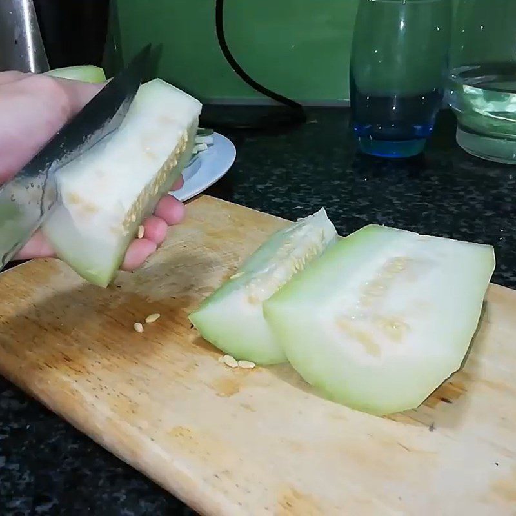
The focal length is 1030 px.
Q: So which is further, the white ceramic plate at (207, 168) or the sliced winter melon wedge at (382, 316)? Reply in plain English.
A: The white ceramic plate is more distant.
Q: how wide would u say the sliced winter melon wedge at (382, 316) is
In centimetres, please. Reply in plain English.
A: Somewhere near 11.8 centimeters.
